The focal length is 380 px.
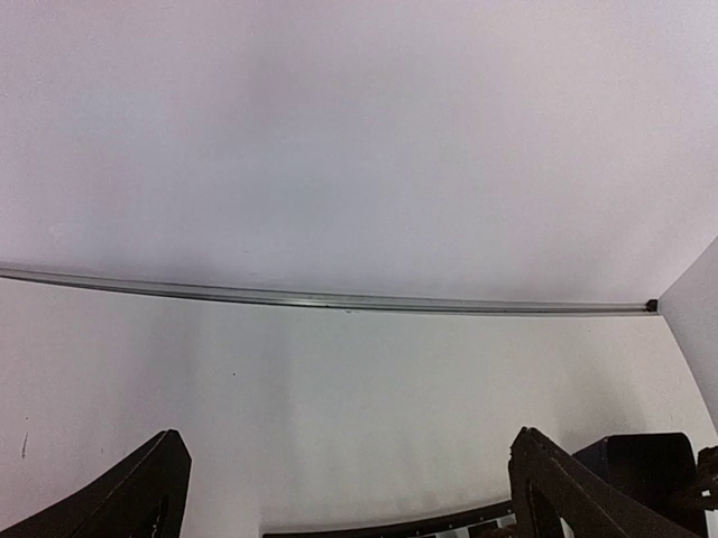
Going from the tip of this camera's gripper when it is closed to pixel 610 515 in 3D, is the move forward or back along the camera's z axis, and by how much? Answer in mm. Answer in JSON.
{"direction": "back", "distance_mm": 44}

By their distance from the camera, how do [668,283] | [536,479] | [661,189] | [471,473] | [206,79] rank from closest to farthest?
[536,479]
[206,79]
[471,473]
[661,189]
[668,283]

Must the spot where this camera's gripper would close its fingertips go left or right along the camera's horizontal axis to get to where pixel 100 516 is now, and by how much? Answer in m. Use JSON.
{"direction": "left", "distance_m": 0.049}

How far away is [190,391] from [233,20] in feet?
1.018

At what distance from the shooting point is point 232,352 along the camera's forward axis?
1.175ft

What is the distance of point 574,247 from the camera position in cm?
44.2

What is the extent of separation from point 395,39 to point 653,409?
1.934 feet

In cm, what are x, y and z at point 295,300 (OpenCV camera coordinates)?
(-6.0, 4.3, 43.0)

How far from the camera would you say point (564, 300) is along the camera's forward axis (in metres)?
0.541

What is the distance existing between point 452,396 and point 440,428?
0.138 feet

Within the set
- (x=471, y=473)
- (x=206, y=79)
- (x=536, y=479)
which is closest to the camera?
(x=536, y=479)

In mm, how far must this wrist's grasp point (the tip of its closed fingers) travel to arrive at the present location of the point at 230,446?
250

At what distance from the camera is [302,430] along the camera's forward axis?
12.63 inches

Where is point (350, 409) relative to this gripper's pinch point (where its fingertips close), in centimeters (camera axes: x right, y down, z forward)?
(0.2, 8.7, 25.3)

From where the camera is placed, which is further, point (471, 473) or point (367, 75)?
point (471, 473)

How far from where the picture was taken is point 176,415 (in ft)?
0.985

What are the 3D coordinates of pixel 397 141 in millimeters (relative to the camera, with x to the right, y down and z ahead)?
(42, -103, 311)

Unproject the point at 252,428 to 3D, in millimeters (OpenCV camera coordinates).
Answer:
(-85, 147, 311)

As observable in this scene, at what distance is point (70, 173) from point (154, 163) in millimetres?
91

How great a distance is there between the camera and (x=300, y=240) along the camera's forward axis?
0.384m

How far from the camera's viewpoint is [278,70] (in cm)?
25.3

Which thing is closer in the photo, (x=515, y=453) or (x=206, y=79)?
(x=515, y=453)

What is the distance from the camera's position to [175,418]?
0.977 ft

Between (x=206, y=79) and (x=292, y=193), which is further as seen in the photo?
(x=292, y=193)

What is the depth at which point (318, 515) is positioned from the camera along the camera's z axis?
270 millimetres

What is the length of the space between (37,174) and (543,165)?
19.63 inches

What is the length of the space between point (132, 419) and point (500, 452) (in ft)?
1.178
